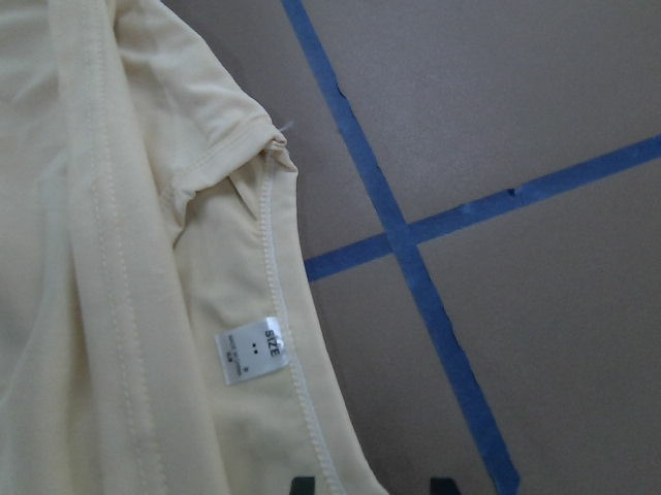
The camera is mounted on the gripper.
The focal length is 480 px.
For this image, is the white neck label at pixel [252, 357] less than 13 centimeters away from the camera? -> Nope.
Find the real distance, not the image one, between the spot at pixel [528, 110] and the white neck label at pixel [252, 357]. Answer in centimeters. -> 16.4
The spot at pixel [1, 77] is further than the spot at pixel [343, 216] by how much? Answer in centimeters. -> 4.6
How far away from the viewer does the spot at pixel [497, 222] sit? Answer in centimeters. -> 19.9
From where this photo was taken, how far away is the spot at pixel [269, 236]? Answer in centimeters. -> 20.2
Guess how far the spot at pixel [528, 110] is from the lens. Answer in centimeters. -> 21.9
